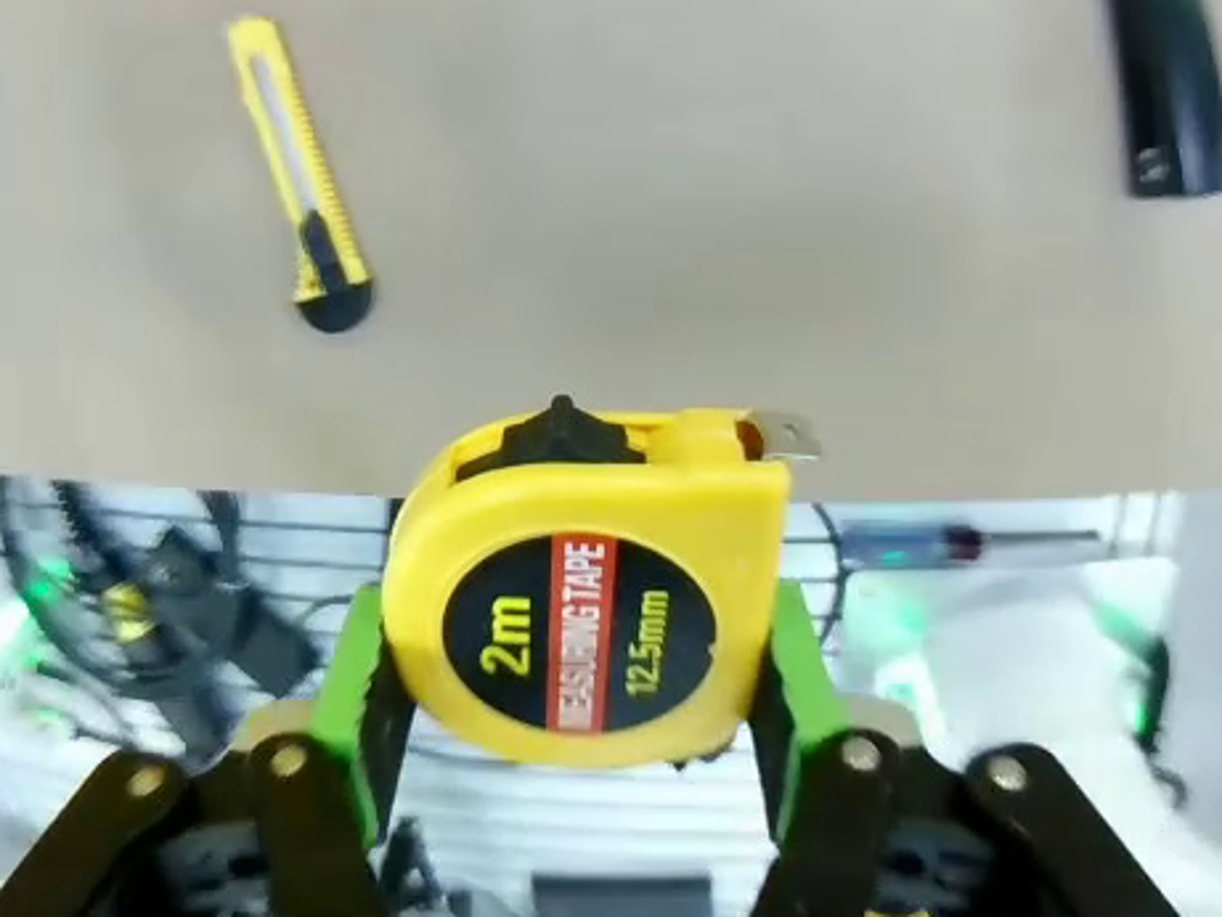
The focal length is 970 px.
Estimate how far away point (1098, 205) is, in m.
0.38
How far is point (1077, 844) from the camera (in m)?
0.08
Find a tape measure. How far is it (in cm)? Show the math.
Position in the image: (581, 571)
Opposite edges: (386, 567), (772, 598)
Size in the image = sqrt((772 - 386)^2 + (598 - 567)^2) = 387 px
True size: about 4.9 cm
Depth = focal length * true size / size in the image = 970 * 4.9 / 387 = 12.3 cm
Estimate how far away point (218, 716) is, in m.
0.70
